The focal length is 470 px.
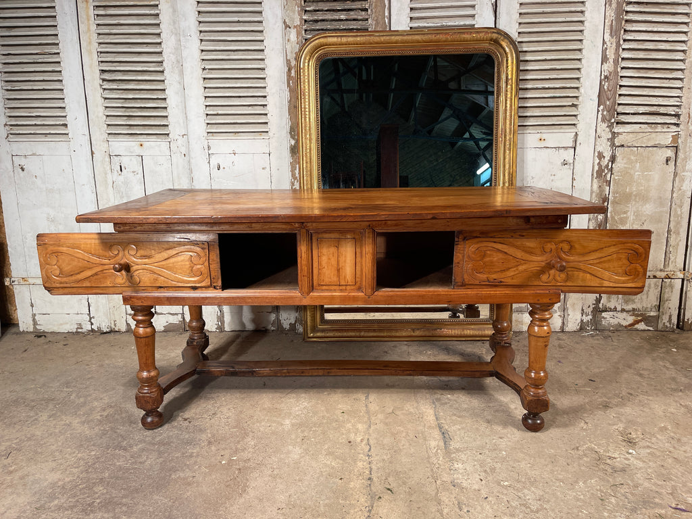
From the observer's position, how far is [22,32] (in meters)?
3.08

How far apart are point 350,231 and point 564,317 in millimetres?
2203

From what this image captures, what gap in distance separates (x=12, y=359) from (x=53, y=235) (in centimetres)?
165

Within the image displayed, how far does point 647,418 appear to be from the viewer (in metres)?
2.21

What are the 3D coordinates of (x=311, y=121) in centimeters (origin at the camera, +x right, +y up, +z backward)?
(-23, 90, -303)

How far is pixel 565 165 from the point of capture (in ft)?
10.4

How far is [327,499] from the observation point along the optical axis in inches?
66.8

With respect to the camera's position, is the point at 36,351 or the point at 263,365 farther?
the point at 36,351

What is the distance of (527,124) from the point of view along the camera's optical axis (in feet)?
10.3

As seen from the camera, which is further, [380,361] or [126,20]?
[126,20]

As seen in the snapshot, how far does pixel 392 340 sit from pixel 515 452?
133 cm

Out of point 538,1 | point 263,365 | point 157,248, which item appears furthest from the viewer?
point 538,1

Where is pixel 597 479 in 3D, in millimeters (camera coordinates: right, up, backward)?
(963, -844, -1788)

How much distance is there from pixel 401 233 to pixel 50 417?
197 cm

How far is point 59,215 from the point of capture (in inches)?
129

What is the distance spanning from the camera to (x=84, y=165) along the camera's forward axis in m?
3.23

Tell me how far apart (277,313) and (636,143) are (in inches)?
108

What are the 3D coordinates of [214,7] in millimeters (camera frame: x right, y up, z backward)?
(-853, 1635, -3025)

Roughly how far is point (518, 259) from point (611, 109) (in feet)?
6.15

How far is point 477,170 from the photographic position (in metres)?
3.01

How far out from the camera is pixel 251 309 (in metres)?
3.44

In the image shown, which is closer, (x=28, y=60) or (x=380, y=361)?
(x=380, y=361)

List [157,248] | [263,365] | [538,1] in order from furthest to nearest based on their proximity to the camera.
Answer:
[538,1], [263,365], [157,248]
